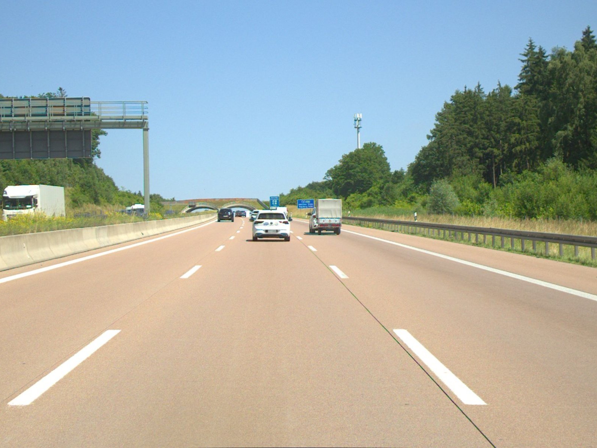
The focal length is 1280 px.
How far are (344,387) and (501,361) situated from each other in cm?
247

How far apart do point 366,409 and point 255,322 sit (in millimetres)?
7294

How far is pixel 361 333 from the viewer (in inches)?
612

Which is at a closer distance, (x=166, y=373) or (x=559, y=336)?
(x=166, y=373)

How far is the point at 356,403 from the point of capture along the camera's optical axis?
10.0 metres

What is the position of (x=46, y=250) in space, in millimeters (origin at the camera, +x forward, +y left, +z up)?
(35857, 7073, -737)

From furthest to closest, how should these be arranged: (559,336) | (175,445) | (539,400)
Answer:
(559,336) → (539,400) → (175,445)

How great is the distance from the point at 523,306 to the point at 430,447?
39.0ft

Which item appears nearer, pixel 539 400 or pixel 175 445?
pixel 175 445

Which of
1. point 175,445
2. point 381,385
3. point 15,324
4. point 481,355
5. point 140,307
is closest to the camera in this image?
point 175,445

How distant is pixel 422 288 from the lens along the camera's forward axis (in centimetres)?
2409

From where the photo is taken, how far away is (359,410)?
966 centimetres

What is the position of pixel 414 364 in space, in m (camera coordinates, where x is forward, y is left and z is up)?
(12.57, -1.14, -1.37)

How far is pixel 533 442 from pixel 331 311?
10487mm

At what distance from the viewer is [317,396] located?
408 inches

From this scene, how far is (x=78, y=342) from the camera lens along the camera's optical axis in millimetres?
14431

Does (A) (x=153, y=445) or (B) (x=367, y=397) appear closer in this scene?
(A) (x=153, y=445)

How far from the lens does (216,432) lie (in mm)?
8692

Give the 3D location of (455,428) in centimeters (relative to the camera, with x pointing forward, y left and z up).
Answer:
(891, -109, -141)

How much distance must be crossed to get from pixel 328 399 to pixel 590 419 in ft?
6.84

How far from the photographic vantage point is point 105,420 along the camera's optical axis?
9172 millimetres

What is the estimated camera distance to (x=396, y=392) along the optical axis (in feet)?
34.5

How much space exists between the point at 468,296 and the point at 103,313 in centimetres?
675
